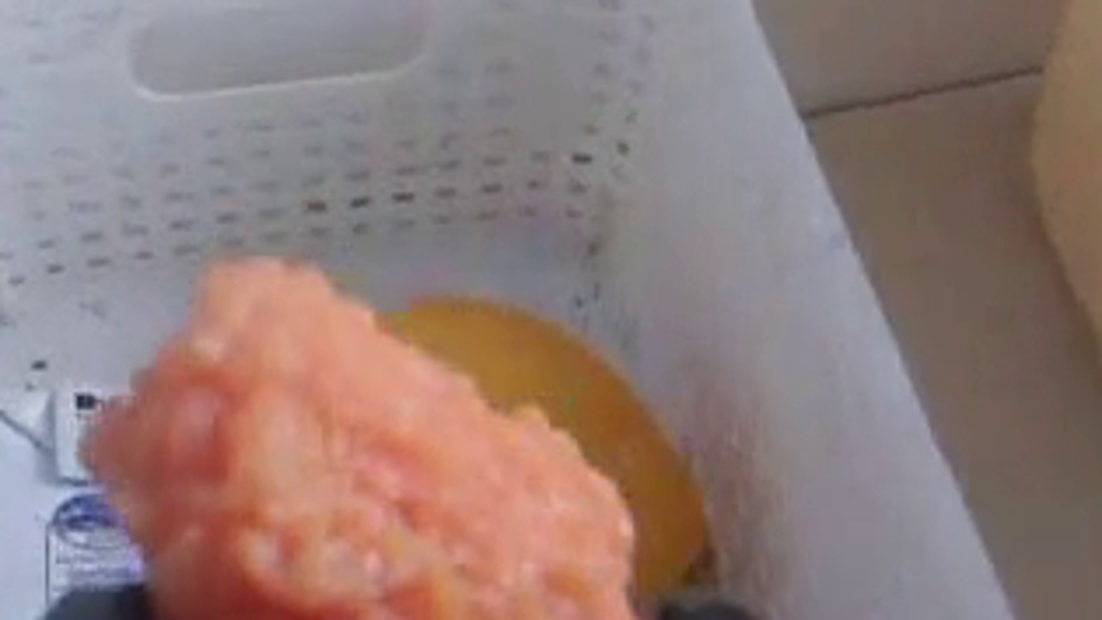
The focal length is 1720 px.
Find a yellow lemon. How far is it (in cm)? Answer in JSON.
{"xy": [523, 359], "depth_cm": 27.3}
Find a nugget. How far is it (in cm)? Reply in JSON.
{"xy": [390, 565], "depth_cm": 11.0}
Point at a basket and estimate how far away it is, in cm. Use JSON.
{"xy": [474, 78], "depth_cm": 31.9}
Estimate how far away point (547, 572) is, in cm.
11.5
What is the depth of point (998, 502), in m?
0.310
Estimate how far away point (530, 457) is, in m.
0.120
